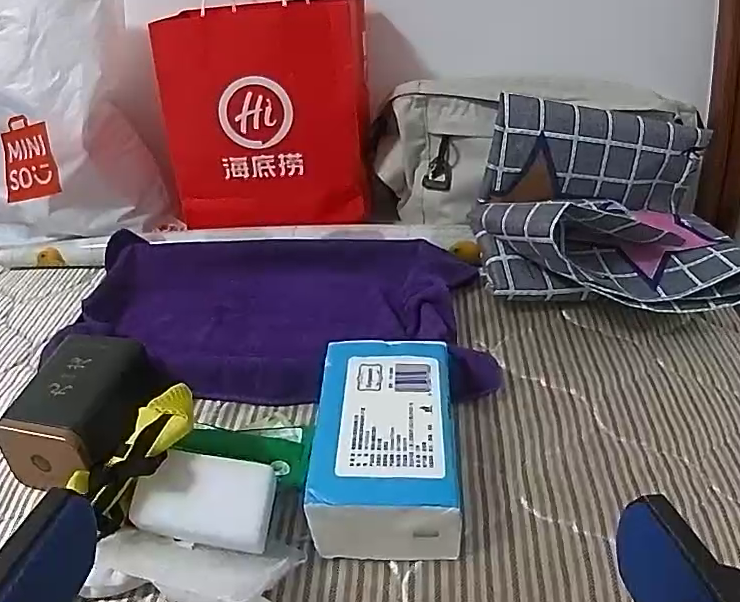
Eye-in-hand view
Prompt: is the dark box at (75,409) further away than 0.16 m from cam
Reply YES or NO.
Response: YES

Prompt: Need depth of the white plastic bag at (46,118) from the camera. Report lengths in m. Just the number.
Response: 0.614

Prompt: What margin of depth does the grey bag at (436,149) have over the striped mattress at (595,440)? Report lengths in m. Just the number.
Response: 0.240

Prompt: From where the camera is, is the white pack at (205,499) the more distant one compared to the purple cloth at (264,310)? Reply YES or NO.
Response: NO

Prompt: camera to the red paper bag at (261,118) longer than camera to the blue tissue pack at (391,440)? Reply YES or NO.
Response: YES

